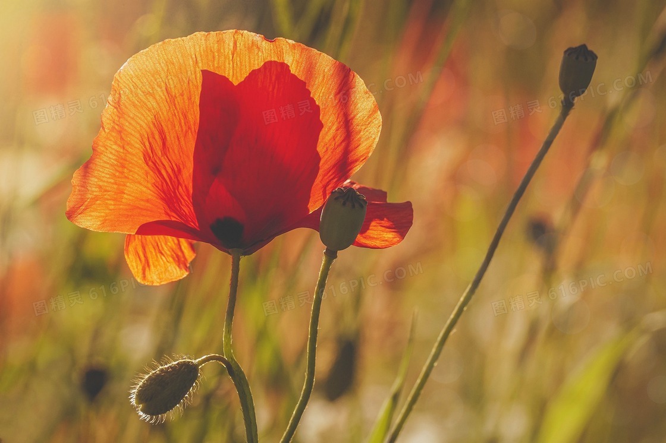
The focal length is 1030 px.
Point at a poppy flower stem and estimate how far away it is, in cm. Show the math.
Position in the image: (477, 278)
Endpoints: (389, 440), (567, 105)
Size in the image = √((567 − 389)² + (440 − 105)²) = 379 px
Physical size ≈ 9.0 cm
Depth = focal length × physical size / size in the image = 1030 × 9.0 / 379 = 24.5 cm
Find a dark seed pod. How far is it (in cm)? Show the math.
Position in the image: (165, 389)
Endpoints: (138, 411), (197, 364)
Size in the image = √((197 − 138)² + (411 − 364)²) = 75 px
Physical size ≈ 1.7 cm
Depth = focal length × physical size / size in the image = 1030 × 1.7 / 75 = 23.3 cm
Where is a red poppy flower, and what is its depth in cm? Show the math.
Position in the image: (226, 150)
Endpoints: (72, 182), (381, 121)
Size in the image = √((381 − 72)² + (182 − 121)²) = 315 px
Physical size ≈ 7.5 cm
Depth = focal length × physical size / size in the image = 1030 × 7.5 / 315 = 24.5 cm
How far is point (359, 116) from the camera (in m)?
0.237
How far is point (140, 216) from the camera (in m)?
0.252
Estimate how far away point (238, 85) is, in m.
0.241
